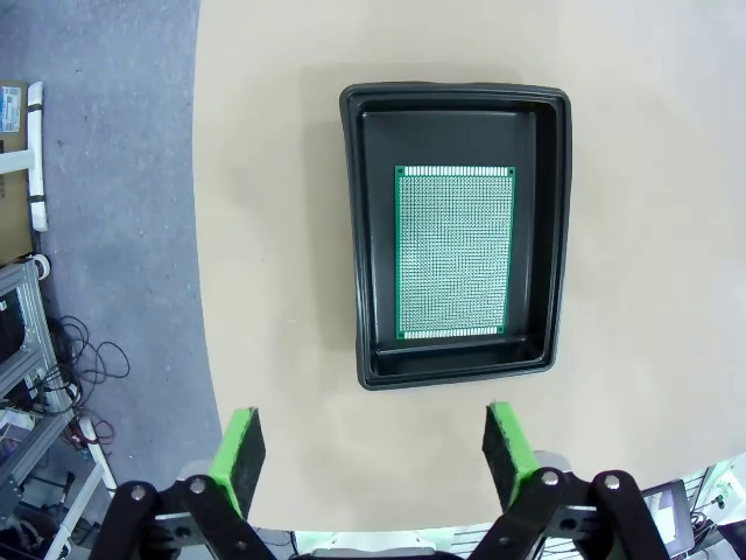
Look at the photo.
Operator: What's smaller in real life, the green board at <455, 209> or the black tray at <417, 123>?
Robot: green board
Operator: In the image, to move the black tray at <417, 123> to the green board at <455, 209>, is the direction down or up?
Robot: down
